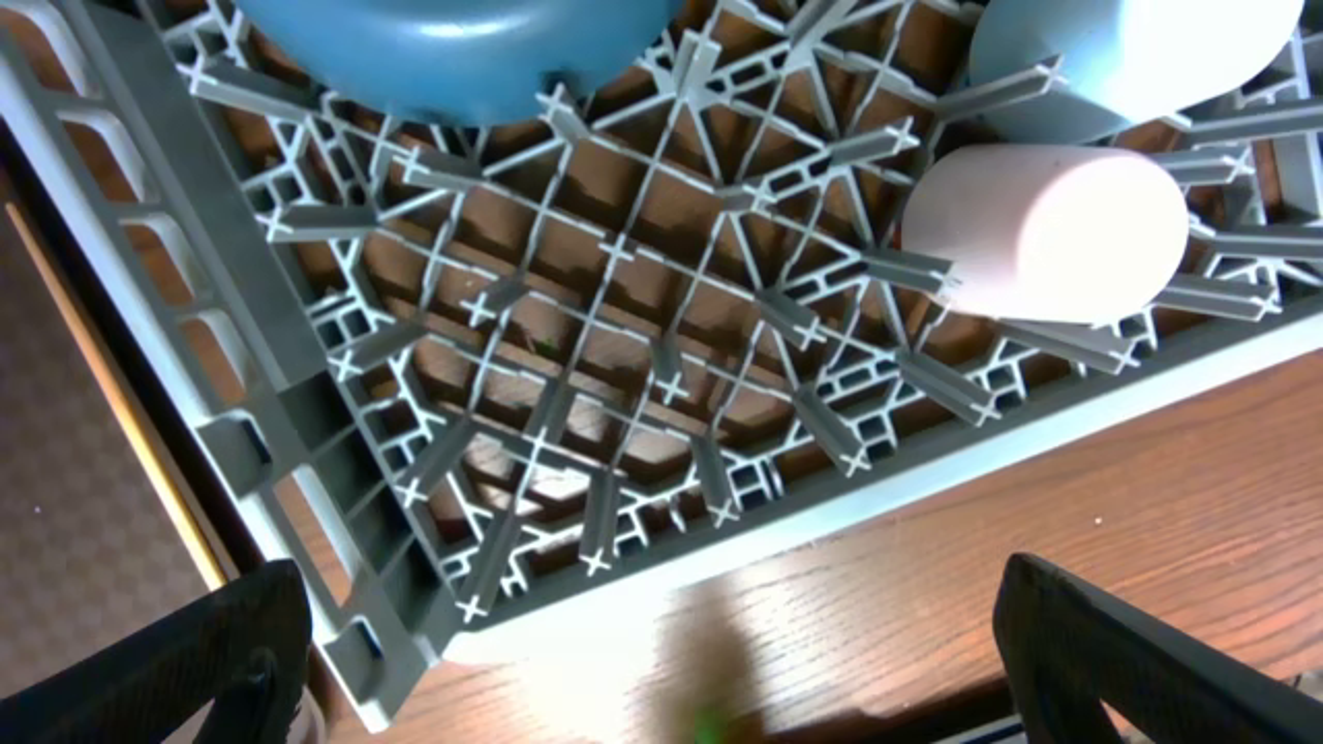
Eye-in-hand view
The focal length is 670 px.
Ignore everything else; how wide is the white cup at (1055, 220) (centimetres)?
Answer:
6.0cm
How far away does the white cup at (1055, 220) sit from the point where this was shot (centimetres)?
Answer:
I'd say 21.8cm.
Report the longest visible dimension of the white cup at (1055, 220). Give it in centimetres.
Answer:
I'd guess 10.0cm.
